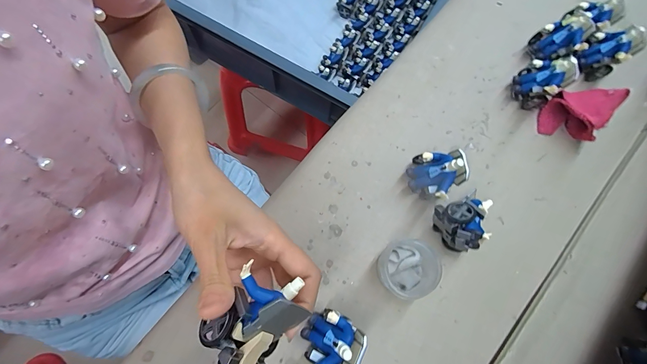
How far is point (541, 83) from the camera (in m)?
0.351
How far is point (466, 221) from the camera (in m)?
0.299
